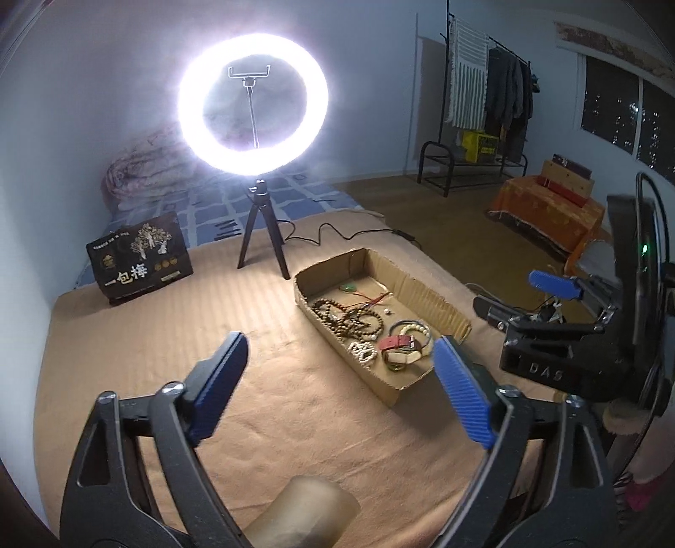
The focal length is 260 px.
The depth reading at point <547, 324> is 119 mm.
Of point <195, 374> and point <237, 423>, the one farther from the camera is point <237, 423>.
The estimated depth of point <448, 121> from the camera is 1593 mm.
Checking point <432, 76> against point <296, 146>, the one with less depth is point <296, 146>.
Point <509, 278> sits 1043 mm from the camera.
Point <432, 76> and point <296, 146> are 2109 mm apart.
